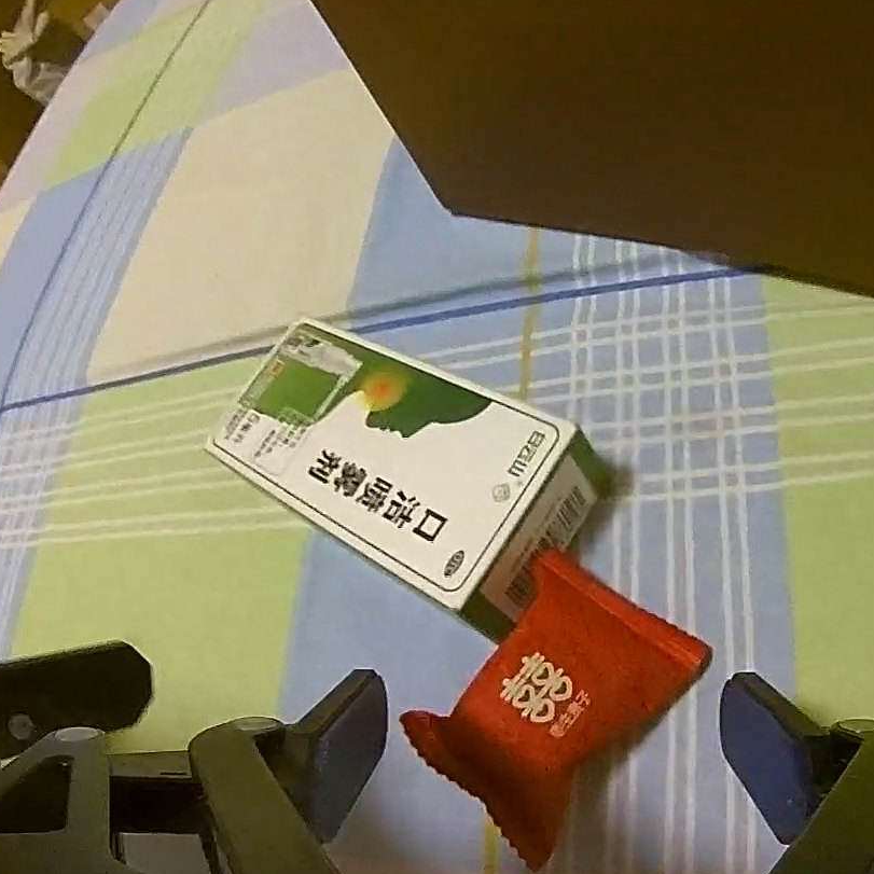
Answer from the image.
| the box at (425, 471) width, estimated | 0.05 meters |
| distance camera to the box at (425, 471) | 0.21 meters |
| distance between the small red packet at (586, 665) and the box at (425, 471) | 0.07 meters |
